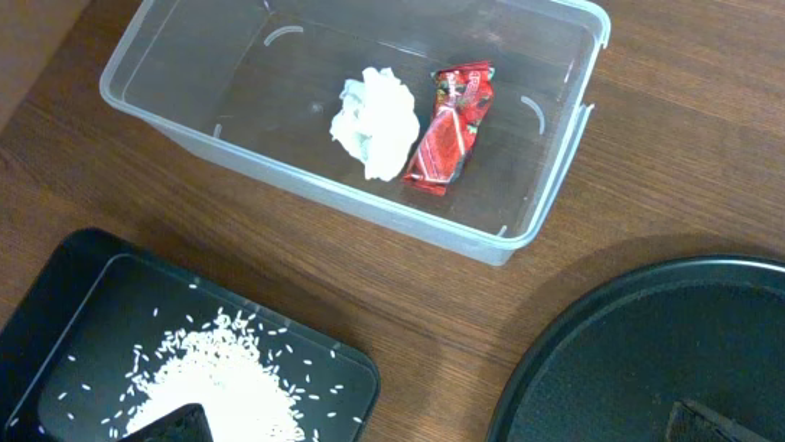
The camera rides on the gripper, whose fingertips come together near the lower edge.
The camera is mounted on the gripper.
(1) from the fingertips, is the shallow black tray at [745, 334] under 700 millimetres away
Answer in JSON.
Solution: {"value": true}
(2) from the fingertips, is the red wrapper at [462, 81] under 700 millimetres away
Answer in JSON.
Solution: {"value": true}
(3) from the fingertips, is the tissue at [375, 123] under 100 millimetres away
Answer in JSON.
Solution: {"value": false}
